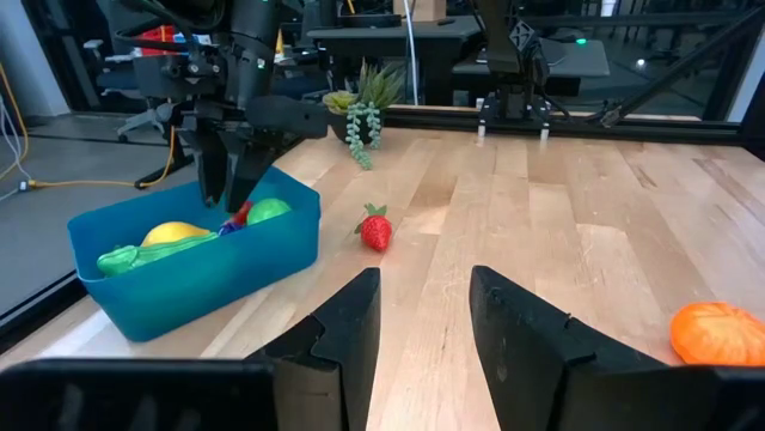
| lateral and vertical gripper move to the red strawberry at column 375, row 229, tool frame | 21 millimetres left; 83 millimetres down |
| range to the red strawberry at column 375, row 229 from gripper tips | 271 millimetres |
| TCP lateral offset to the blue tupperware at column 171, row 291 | 170 millimetres left |
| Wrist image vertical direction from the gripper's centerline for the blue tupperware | Down |
